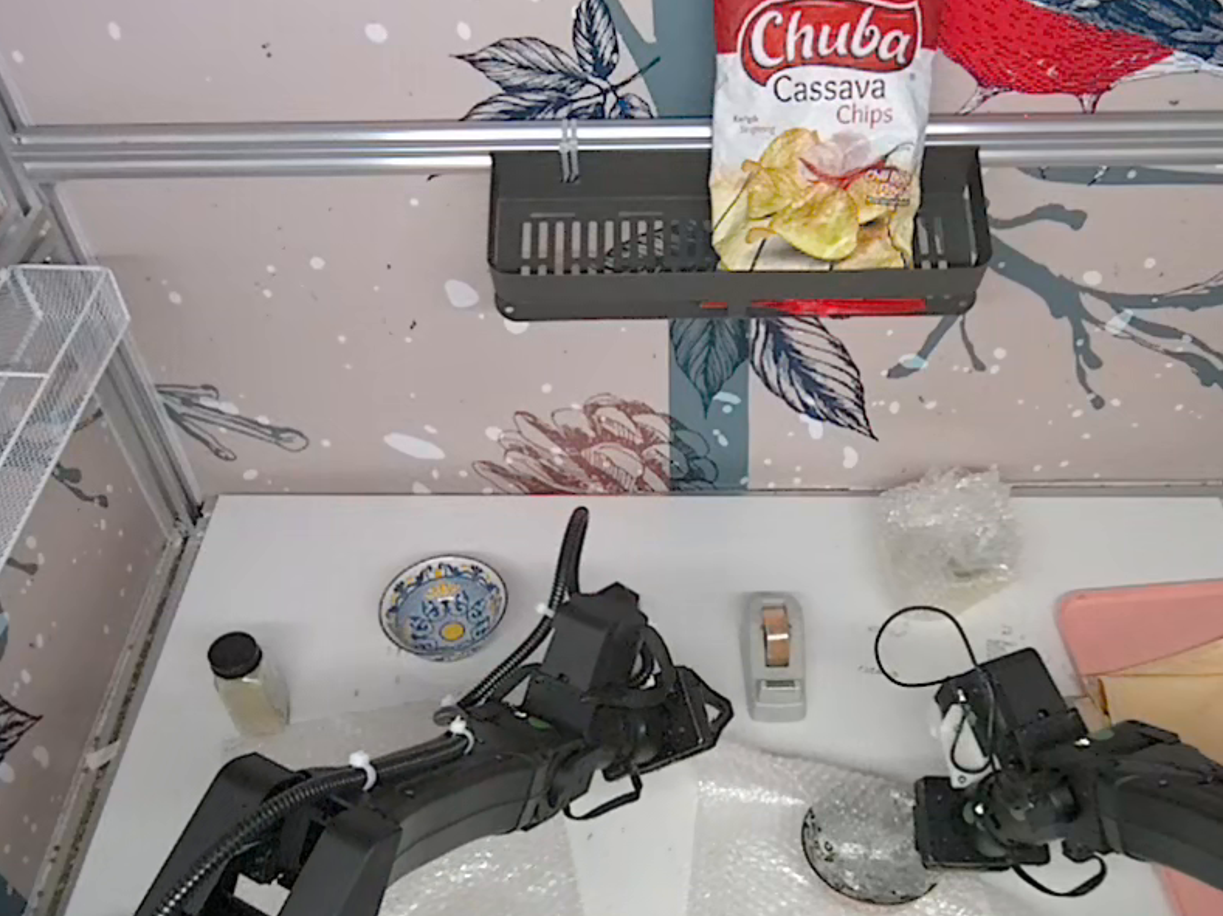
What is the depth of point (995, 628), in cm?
111.1
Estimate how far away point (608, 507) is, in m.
1.26
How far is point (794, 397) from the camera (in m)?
1.19
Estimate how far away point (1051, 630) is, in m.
1.12
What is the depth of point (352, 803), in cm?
53.9
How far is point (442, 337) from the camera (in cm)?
112.7
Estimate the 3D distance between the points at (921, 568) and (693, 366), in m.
0.31
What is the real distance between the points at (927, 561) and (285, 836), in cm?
69.2
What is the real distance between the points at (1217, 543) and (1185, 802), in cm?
70.6
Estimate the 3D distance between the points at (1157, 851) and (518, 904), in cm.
50.4
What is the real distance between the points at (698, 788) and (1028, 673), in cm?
34.0
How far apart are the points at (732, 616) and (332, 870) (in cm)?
66.2
